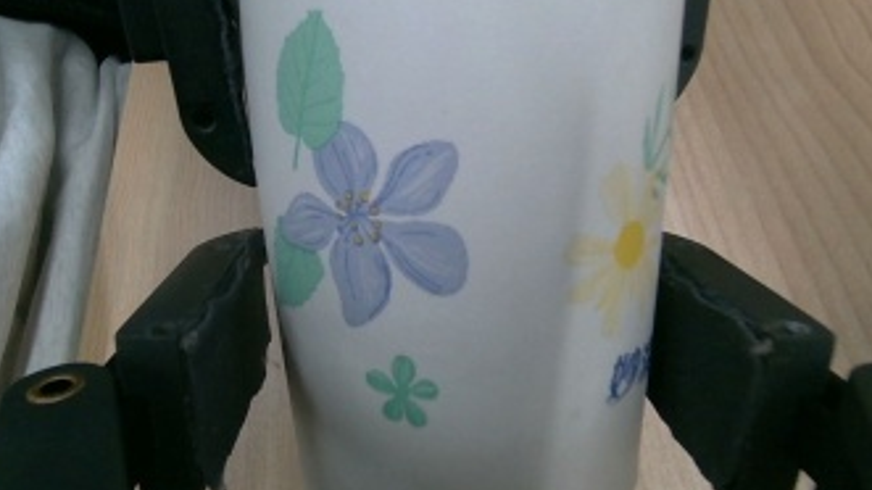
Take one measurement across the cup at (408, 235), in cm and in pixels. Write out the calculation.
Physical size: about 4.8 cm
Opposite edges: (267, 235), (659, 235)
Apparent size = 659 - 267 = 392 px
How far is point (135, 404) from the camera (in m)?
0.064
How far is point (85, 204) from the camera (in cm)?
21.1
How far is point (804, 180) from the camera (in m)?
0.162
